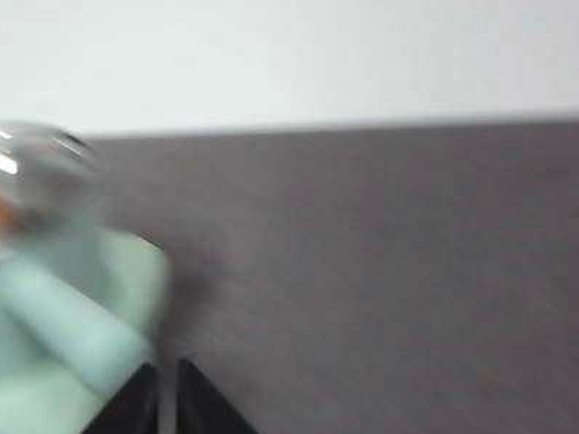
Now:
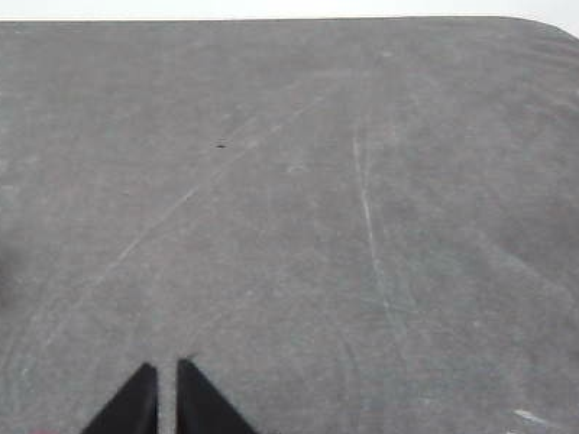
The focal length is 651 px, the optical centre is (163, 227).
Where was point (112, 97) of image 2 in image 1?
[352, 220]
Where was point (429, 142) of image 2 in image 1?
out of view
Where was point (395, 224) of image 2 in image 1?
out of view
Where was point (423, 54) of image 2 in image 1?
out of view
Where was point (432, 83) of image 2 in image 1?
out of view
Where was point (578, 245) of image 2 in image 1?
out of view
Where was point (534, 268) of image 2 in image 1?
out of view
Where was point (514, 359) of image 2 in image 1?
out of view
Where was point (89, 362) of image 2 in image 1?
out of view
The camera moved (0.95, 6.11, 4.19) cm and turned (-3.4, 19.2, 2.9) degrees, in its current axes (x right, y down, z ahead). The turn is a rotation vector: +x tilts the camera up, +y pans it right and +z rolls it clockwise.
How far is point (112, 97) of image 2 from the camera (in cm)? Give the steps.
Match in image 1: (352, 220)
Lens distortion: small
With the camera's turn undone = (352, 220) rotated by (3.4, -19.2, -2.9) degrees = (127, 178)
Disparity in y = 178 − 97 = 81 px
Pixels from centre = 178 − 227 = -49 px
Depth = (focal length × move down − pixels from centre × move ahead) / disparity = (651 × 6.11 − (-49) × 4.19) / 81 = (3977.61 − (-205.31)) / 81 = 4182.92 / 81 = 51.6 cm
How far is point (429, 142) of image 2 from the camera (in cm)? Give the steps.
Match in image 1: out of view, so can't triangulate
Estimated depth ≈ 45.5 cm
